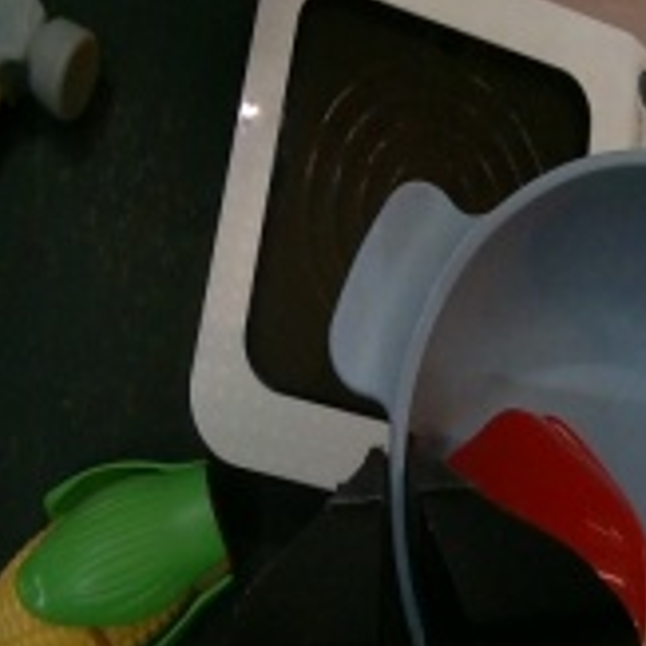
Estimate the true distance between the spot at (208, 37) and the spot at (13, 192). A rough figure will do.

approx. 8 centimetres

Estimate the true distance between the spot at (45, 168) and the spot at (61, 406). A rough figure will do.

approx. 7 centimetres

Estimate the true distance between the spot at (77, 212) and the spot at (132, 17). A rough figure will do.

approx. 6 centimetres

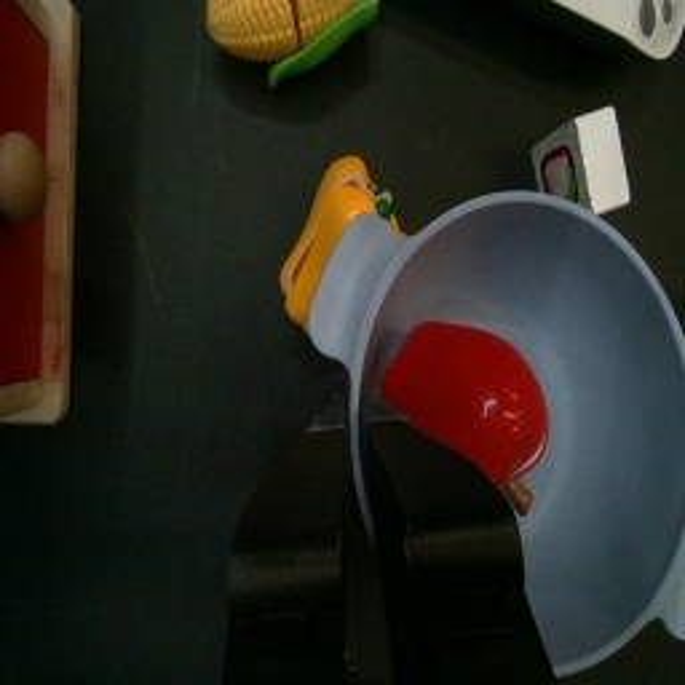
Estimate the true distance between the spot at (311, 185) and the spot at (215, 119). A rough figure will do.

approx. 5 centimetres

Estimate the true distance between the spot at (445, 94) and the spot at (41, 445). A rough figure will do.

approx. 22 centimetres

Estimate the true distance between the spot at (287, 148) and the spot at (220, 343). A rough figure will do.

approx. 7 centimetres

